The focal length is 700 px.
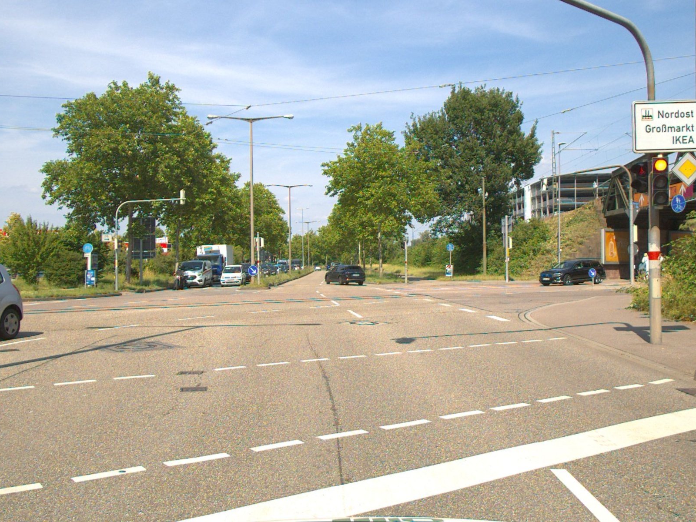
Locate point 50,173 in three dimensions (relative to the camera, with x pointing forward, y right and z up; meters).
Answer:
(44.94, -19.01, 5.33)

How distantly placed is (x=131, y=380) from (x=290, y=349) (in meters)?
3.40

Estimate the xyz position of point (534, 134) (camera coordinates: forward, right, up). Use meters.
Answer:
(68.43, 18.18, 11.80)

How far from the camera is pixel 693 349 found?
11.5 meters

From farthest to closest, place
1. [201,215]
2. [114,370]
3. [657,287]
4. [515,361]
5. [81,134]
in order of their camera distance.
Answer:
[201,215]
[81,134]
[657,287]
[515,361]
[114,370]

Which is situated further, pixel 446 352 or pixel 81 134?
pixel 81 134

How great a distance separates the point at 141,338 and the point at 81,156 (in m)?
36.1

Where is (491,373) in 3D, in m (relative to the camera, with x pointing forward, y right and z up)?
(9.44, 1.93, -1.43)

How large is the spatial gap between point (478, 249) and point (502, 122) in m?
11.6

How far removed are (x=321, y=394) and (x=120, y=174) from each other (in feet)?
152

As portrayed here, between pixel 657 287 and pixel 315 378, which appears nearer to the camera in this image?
pixel 315 378

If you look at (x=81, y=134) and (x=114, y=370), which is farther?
(x=81, y=134)

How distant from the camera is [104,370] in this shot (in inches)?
380

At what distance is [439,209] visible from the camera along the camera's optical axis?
6408 cm

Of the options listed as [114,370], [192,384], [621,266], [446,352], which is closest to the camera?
[192,384]

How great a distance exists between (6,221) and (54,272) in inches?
494

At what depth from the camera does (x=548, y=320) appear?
56.5 feet

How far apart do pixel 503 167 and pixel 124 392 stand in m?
57.5

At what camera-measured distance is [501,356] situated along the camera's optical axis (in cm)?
1086

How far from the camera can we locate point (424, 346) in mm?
12096

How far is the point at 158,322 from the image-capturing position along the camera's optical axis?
56.0 feet

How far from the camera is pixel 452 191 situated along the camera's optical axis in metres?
63.7

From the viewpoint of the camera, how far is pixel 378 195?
55957 millimetres
